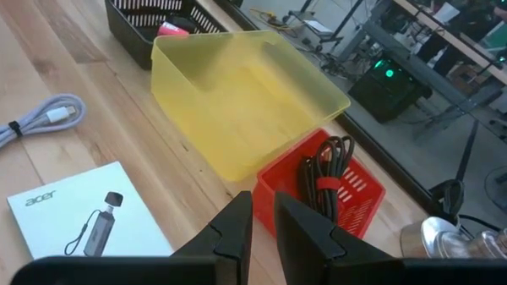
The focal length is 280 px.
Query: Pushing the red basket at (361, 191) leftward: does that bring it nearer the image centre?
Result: Yes.
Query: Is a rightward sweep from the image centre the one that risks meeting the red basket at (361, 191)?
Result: Yes.
